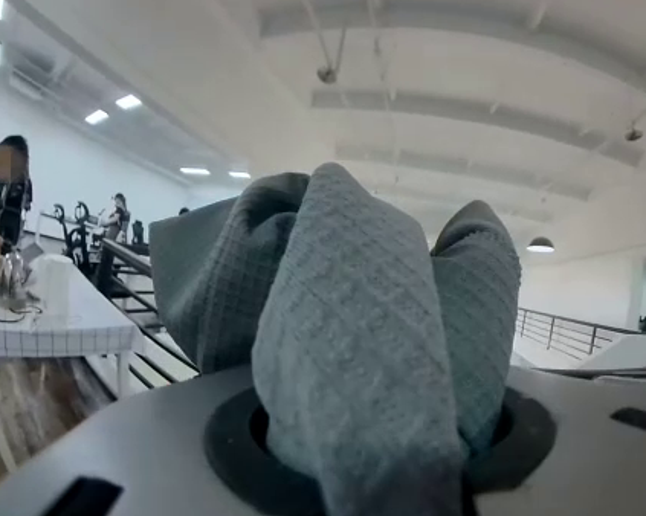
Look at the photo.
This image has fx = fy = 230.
Input: the depth at point 397,23 in m? Roughly is fine. Number only.
Output: 1.4
Input: i need the depth for point 480,138
[m] Roughly is fine. Number only.
Output: 2.8
Input: Can you tell me which is farther away, point 521,222 or point 585,249?
Output: point 521,222
Input: Depth of point 426,177 from the viewer in m? Roughly is fine. Number only.
Output: 4.4
